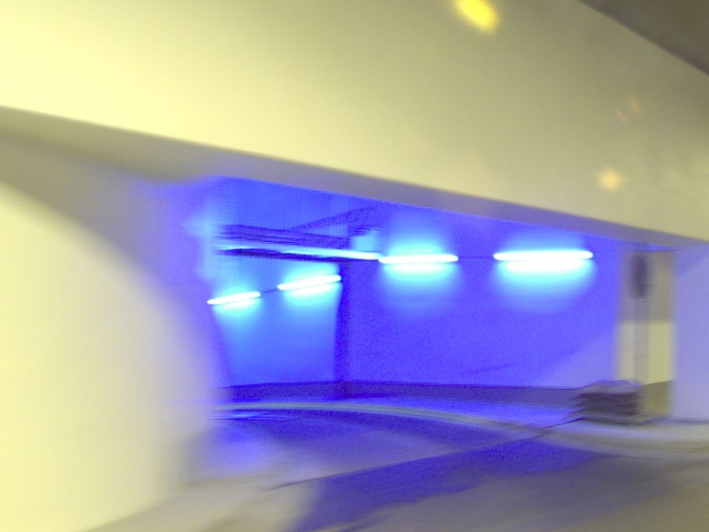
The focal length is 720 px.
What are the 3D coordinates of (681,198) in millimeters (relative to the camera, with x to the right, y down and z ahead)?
(3889, -774, 8490)

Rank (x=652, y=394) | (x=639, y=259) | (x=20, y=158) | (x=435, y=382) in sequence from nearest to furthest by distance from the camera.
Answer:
(x=20, y=158)
(x=639, y=259)
(x=652, y=394)
(x=435, y=382)

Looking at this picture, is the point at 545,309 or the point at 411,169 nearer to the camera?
the point at 411,169

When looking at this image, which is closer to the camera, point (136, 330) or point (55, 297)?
point (55, 297)

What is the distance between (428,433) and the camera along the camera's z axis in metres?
9.28

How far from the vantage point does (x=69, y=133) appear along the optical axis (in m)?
4.29

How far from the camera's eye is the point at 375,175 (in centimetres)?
532

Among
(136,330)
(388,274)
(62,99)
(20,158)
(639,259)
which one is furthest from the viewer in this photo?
(388,274)

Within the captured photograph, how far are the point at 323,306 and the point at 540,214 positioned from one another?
323 inches

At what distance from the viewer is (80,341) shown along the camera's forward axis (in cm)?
466

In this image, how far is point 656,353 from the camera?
11.3 m

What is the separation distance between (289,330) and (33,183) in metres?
11.4

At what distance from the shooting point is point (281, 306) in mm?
15825

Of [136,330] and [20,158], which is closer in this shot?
[20,158]

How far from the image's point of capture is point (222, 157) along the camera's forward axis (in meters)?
4.80

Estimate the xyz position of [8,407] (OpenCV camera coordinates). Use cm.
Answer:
(-196, 78, 415)

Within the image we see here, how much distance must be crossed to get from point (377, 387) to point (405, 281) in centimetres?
208

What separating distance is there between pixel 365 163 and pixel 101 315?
2.06 m

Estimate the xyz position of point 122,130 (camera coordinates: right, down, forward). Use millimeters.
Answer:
(-1303, -731, 4213)

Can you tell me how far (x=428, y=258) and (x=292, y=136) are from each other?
846cm

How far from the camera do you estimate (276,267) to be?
1600cm

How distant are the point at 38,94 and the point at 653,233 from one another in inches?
283

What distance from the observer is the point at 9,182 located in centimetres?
423
